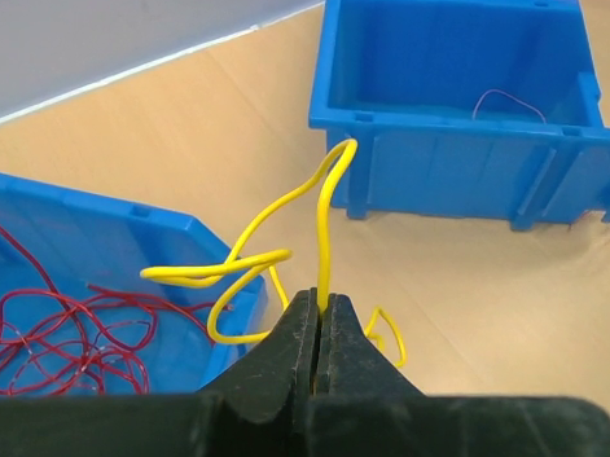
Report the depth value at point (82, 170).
around 45.9 cm
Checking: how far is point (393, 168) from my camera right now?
around 36.8 cm
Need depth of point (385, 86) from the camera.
around 47.2 cm
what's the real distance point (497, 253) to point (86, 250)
around 30.2 cm
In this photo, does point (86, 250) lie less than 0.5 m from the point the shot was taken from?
yes
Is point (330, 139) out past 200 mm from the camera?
yes
